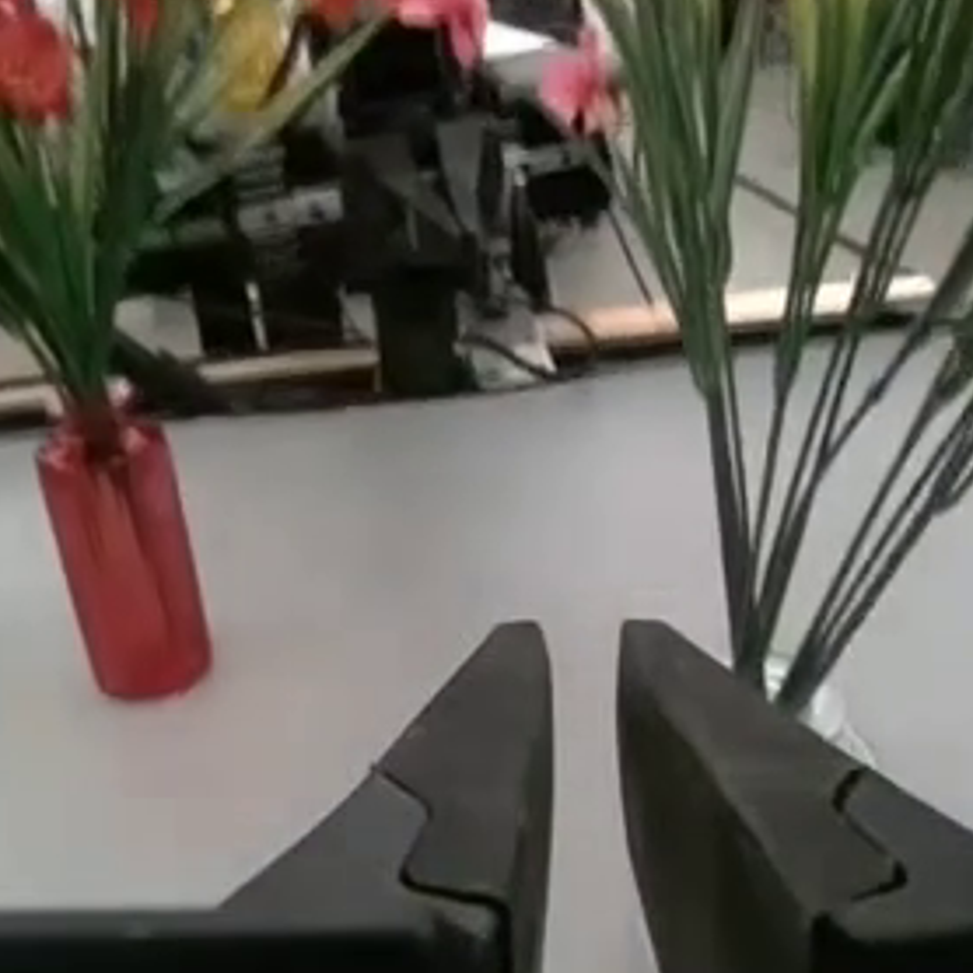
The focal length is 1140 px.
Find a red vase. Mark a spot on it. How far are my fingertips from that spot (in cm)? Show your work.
Where the fingertips would meet: at (576, 676), depth ~ 10.9 cm
Red vase: at (103, 477), depth ~ 44.5 cm
Ahead = object depth - fingertip depth = 44.5 - 10.9 = 33.6 cm
Right of the fingertips ~ -15.2 cm
Down from the fingertips ~ -2.0 cm
Straight-line distance = sqrt(ahead**2 + right**2 + down**2) = sqrt(33.6**2 + (-15.2)**2 + (-2.0)**2) = 36.9 cm
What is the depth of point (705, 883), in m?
0.08
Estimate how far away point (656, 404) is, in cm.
71.8
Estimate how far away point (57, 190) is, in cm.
39.7
